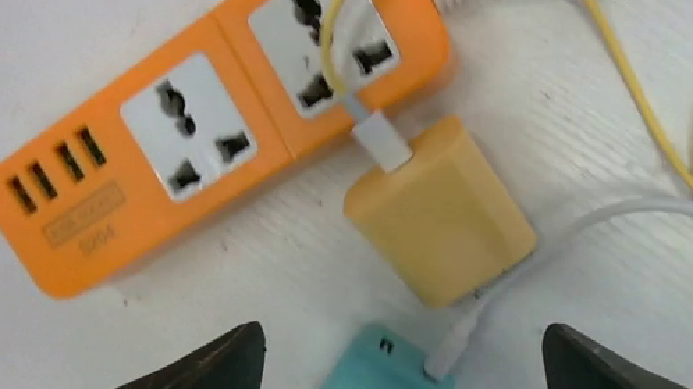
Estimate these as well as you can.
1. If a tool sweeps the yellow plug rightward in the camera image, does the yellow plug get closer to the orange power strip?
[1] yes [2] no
[2]
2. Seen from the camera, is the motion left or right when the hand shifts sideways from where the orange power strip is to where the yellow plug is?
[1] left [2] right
[2]
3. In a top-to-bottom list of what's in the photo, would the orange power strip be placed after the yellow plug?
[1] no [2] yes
[1]
